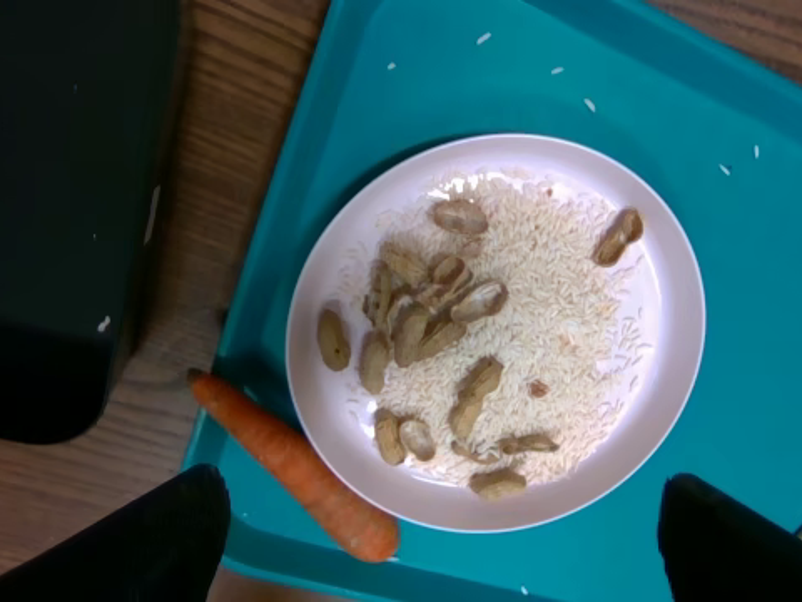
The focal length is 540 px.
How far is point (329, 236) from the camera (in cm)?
21.6
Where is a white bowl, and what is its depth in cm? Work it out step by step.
Position in the image: (438, 507)
Edges: (288, 332), (704, 332)
Size in the image = 704 - 288 = 416 px
Real size ~ 18.4 cm
Depth = focal length * real size / size in the image = 540 * 18.4 / 416 = 23.9 cm
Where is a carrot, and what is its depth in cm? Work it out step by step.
Position in the image: (361, 527)
Edges: (189, 373), (392, 554)
Size in the image = sqrt((392 - 189)**2 + (554 - 373)**2) = 272 px
Real size ~ 12.4 cm
Depth = focal length * real size / size in the image = 540 * 12.4 / 272 = 24.6 cm
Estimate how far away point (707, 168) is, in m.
0.24
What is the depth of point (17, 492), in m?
0.25
